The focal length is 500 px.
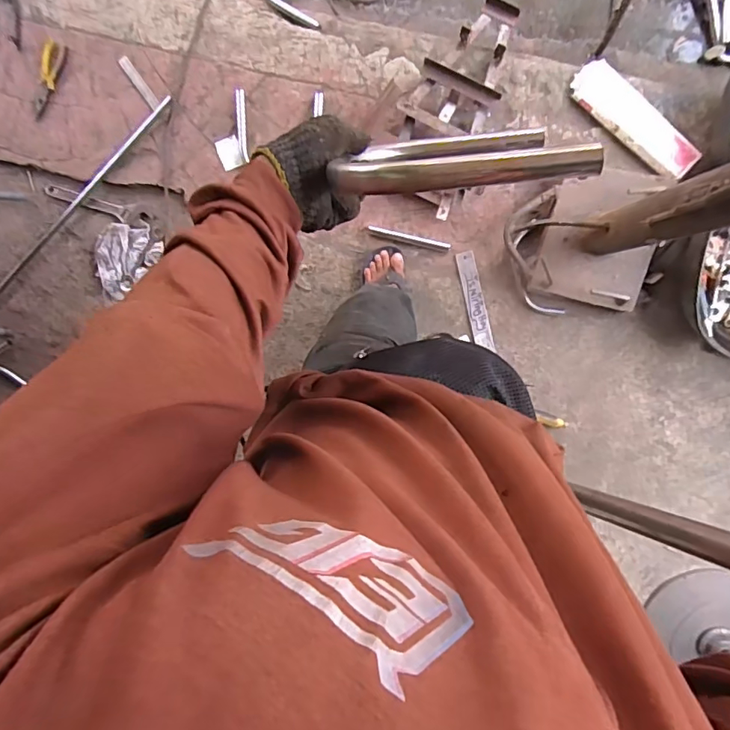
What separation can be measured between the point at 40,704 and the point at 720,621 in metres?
1.76

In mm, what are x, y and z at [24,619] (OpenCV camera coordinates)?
(-85, 63, 123)

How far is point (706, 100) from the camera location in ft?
3.77

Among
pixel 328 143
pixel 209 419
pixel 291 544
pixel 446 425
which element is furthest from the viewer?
pixel 328 143

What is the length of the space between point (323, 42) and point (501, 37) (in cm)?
41.8

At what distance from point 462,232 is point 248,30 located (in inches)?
28.17

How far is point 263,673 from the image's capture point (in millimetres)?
120

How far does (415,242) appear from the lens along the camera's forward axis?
1.24 meters

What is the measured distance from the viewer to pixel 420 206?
1.23 metres

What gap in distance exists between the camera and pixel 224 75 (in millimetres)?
1217

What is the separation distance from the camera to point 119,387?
0.701 feet

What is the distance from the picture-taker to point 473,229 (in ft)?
4.03

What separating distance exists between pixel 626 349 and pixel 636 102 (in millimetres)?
561

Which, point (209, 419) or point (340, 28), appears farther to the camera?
point (340, 28)

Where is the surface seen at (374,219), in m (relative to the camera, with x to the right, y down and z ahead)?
(0.023, -0.363, 1.237)

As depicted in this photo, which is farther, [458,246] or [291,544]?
[458,246]

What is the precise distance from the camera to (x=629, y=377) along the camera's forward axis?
122.7 centimetres

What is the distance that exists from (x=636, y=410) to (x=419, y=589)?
1.26 m

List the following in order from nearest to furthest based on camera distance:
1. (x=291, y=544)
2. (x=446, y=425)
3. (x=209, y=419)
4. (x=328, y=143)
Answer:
(x=291, y=544) → (x=209, y=419) → (x=446, y=425) → (x=328, y=143)

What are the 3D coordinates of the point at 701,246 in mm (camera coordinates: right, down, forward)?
(757, -266, 1114)

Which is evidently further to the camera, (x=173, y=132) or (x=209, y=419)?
(x=173, y=132)

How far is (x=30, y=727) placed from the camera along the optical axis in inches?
4.01

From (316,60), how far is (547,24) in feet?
2.02
